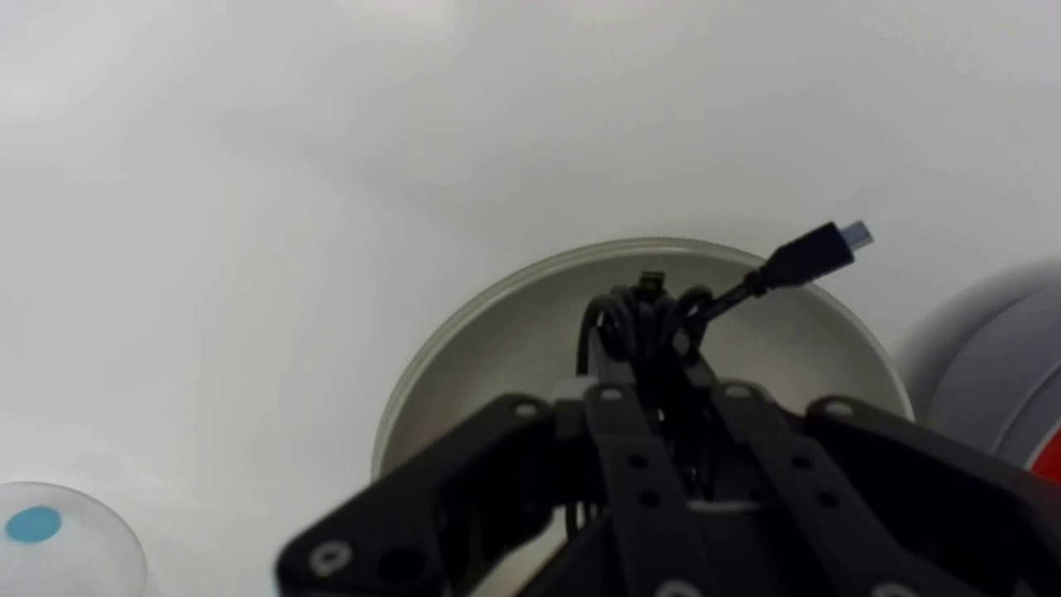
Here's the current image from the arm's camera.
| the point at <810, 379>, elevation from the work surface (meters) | 0.024 |
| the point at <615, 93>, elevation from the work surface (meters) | 0.000 |
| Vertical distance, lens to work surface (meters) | 0.260 |
